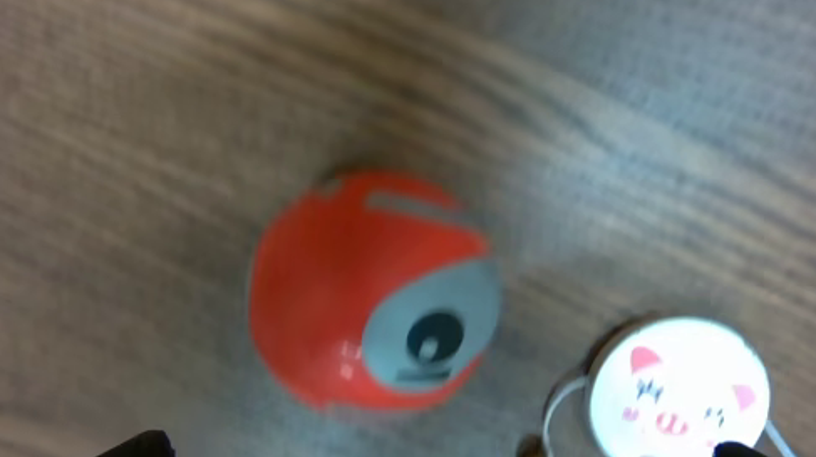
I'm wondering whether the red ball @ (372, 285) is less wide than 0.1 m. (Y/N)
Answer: Y
